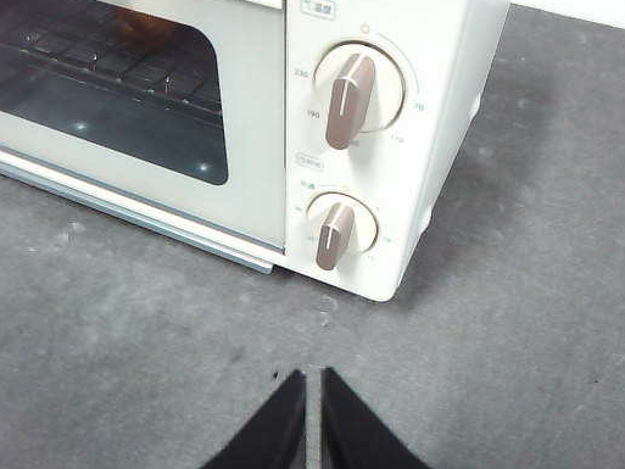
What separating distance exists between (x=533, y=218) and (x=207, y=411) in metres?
0.256

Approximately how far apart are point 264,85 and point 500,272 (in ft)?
0.668

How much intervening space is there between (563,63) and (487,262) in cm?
28.2

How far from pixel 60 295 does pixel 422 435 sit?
221 mm

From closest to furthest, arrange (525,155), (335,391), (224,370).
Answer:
(335,391) < (224,370) < (525,155)

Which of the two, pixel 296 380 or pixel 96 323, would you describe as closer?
pixel 296 380

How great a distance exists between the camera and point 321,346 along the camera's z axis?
0.309m

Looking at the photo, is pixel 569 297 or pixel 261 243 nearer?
pixel 261 243

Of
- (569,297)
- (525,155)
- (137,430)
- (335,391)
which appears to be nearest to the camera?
(335,391)

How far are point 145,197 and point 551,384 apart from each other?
25.5 cm

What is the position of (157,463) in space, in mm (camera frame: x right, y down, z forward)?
(-74, 110, 261)

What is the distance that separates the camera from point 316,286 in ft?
1.109

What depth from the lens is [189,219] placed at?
0.324 metres

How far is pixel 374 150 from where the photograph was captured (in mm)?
230

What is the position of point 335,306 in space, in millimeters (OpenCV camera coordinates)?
(14, 43, 329)

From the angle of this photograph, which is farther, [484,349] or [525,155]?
[525,155]

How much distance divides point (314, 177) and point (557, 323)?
0.181 meters

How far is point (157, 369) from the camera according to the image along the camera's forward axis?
0.966 ft

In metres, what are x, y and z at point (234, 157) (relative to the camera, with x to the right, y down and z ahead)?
(-0.039, -0.038, 0.274)

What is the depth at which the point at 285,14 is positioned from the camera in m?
0.208

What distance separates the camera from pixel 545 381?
0.986 feet

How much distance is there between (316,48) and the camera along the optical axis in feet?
0.685

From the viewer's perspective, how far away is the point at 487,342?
31.6 centimetres
